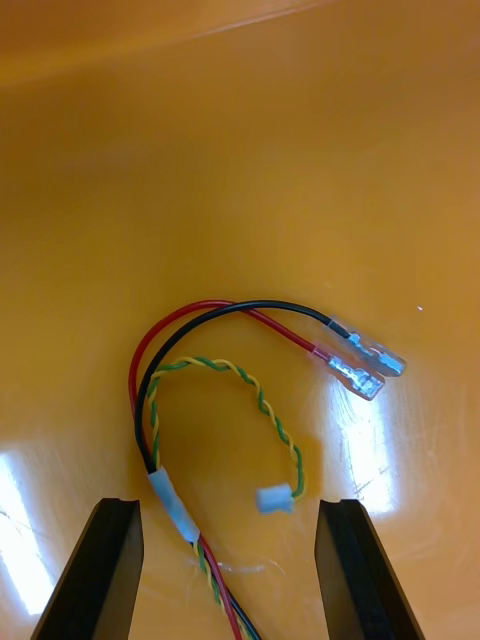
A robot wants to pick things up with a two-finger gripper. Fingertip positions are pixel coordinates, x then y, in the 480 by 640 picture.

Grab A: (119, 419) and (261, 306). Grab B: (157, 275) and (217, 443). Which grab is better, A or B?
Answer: B

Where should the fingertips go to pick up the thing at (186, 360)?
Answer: [[175, 311], [201, 411]]

